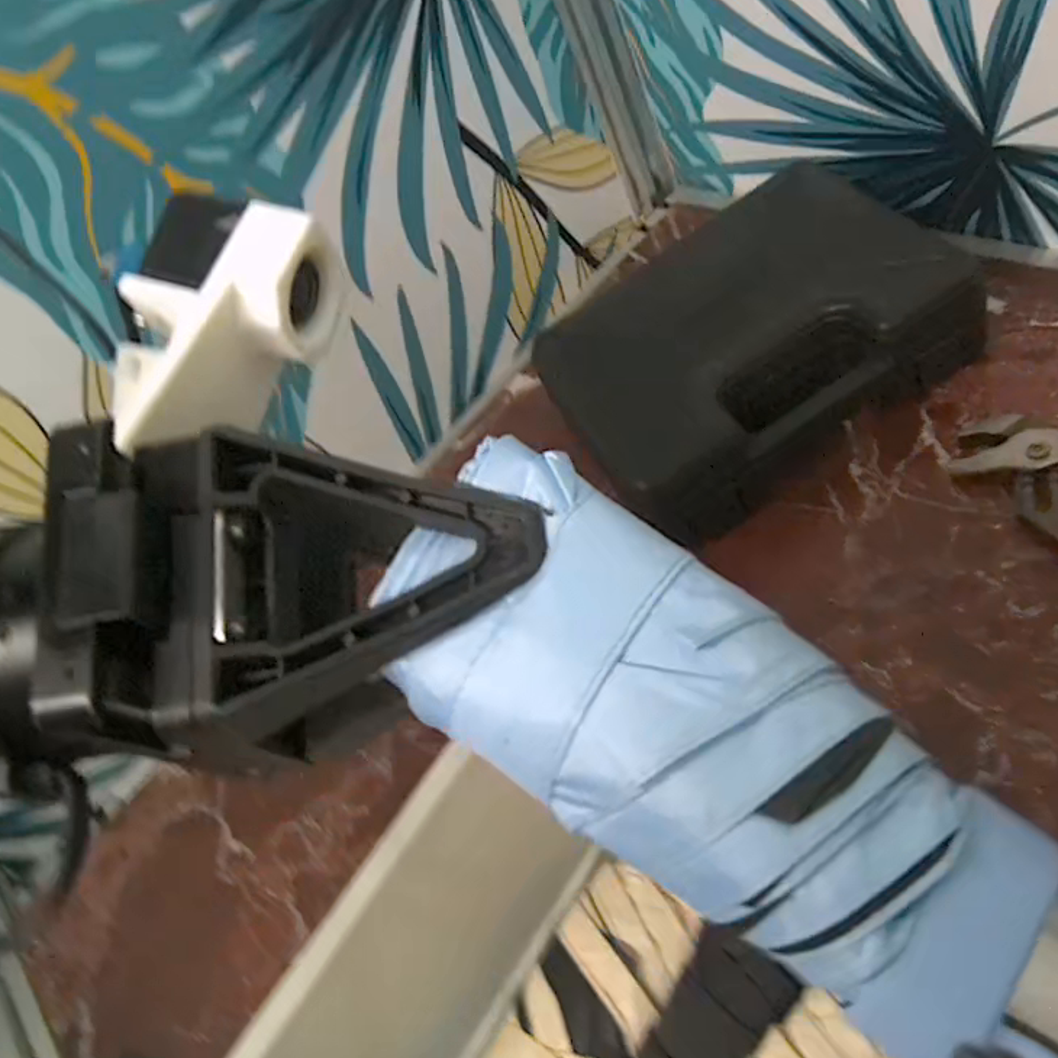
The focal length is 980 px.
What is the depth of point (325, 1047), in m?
0.358
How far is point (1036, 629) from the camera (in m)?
0.475
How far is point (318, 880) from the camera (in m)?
0.557
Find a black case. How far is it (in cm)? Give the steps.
Location: (809, 307)
Opposite edges: (597, 458), (926, 229)
Apparent size = sqrt((926 - 597)**2 + (458 - 229)**2) = 401 px
True size ~ 23.1 cm
Distance from the camera = focal length * true size / apparent size = 980 * 23.1 / 401 = 56.5 cm
